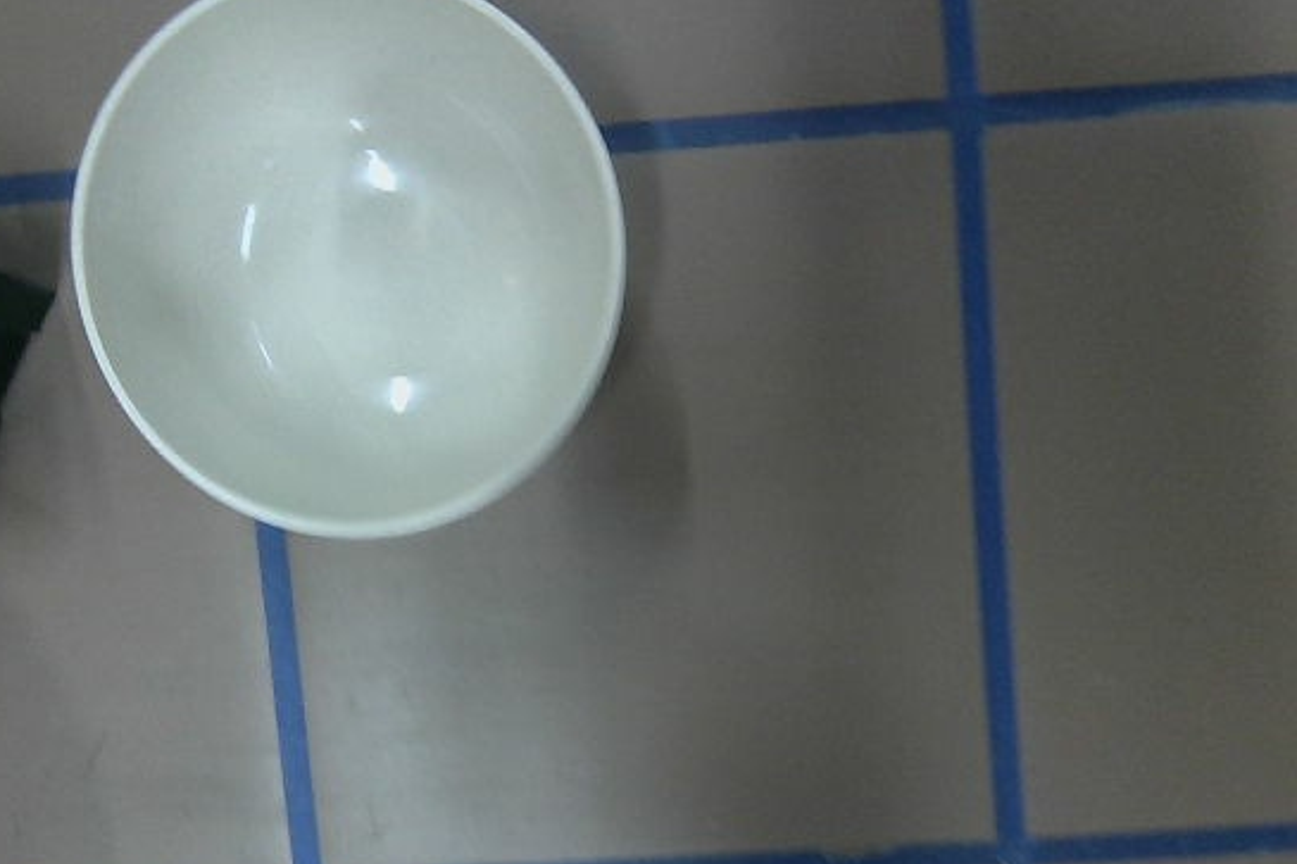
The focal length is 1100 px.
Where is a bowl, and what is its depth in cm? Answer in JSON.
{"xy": [346, 224], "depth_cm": 37.0}
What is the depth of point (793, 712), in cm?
37.4
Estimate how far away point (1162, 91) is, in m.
0.357
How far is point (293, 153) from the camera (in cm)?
35.8
